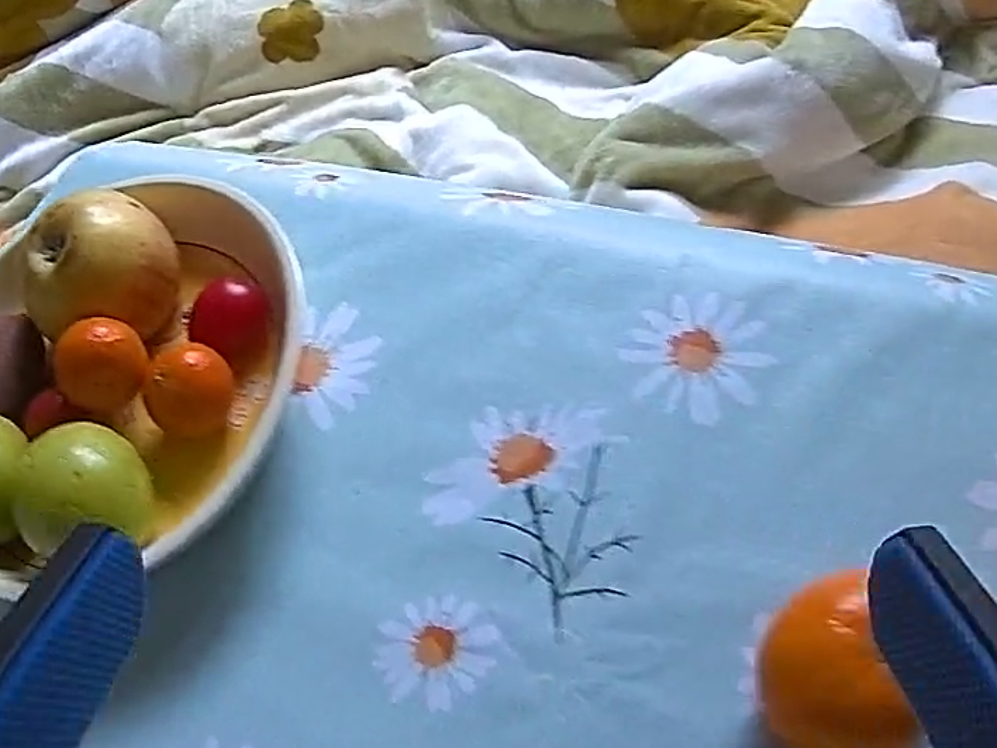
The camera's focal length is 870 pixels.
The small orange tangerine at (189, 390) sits 30.5 cm from the camera.
